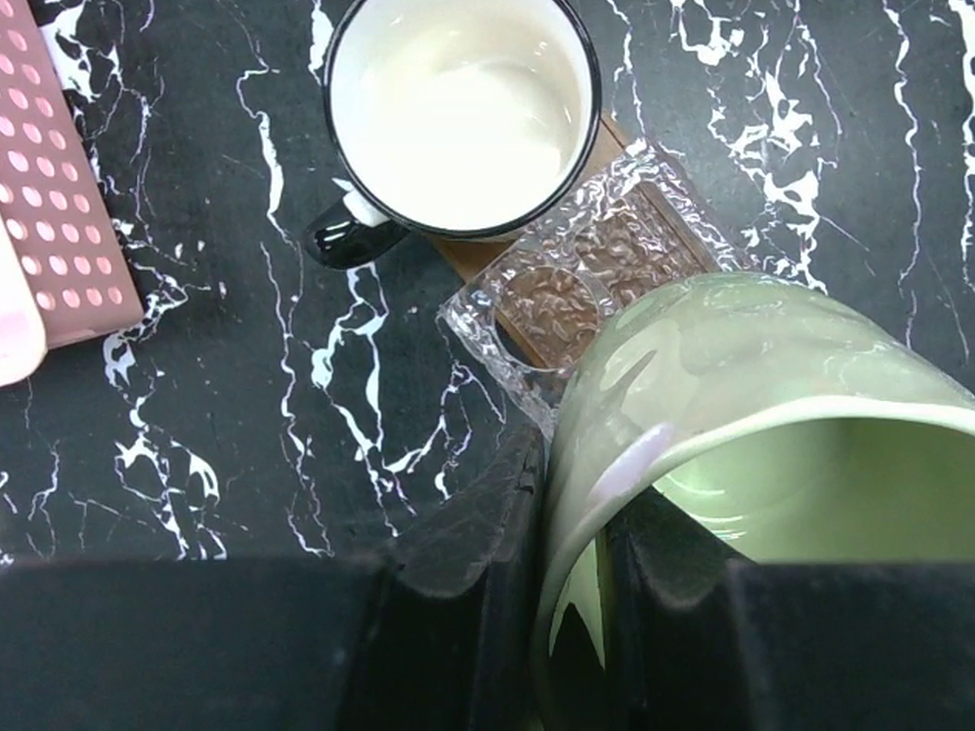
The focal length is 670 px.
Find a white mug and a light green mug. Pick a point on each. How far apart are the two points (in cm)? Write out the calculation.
White mug: pixel (462, 87), depth ≈ 21.1 cm
Light green mug: pixel (752, 403), depth ≈ 8.7 cm
Gap in the image plane ≈ 11.1 cm
Depth gap = 21.1 - 8.7 = 12.4 cm
Total distance = √(gap in the image plane² + depth gap²) = √(11.1² + 12.4²) = 16.6 cm
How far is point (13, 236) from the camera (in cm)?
26.1
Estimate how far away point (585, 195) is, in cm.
22.7
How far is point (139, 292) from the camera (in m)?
0.338
